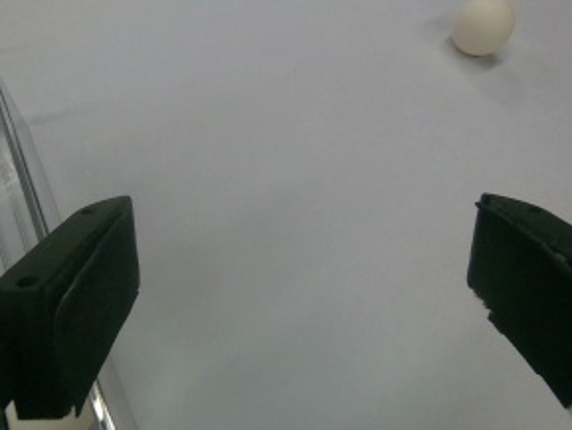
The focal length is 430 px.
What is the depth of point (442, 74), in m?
0.296
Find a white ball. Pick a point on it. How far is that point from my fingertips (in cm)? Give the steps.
Where the fingertips would meet: at (298, 220), depth ≈ 11.4 cm
White ball: at (483, 24), depth ≈ 28.2 cm
Ahead = object depth − fingertip depth = 28.2 − 11.4 = 16.8 cm
Right of the fingertips ≈ 13.7 cm
Down from the fingertips ≈ -11.8 cm
Straight-line distance = √(ahead² + right² + down²) = √(16.8² + 13.7² + (-11.8)²) = 24.7 cm
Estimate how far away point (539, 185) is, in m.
0.252
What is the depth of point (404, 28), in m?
0.319
